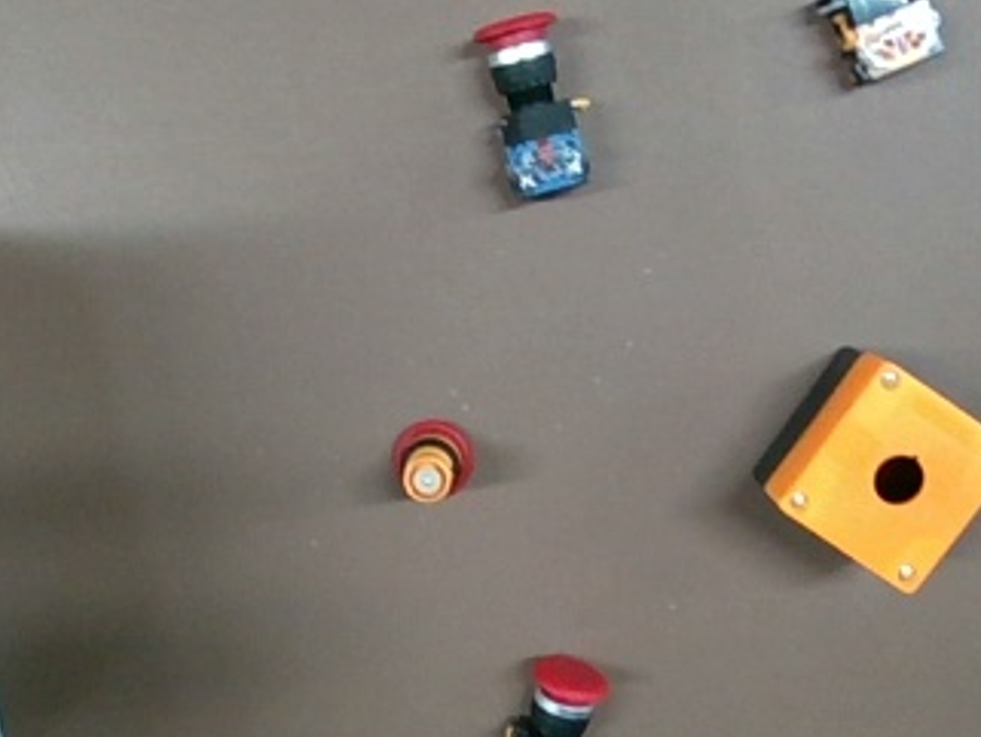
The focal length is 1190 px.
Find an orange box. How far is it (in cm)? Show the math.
Pixel: (881, 463)
Edges: (830, 542), (936, 393)
Apparent size = sqrt((936 - 830)**2 + (542 - 393)**2) = 183 px
Actual size ~ 7.7 cm
Distance from the camera = focal length * actual size / apparent size = 1190 * 7.7 / 183 = 50.1 cm
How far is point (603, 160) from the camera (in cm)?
54.5
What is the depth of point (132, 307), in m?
0.57
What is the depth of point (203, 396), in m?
0.57
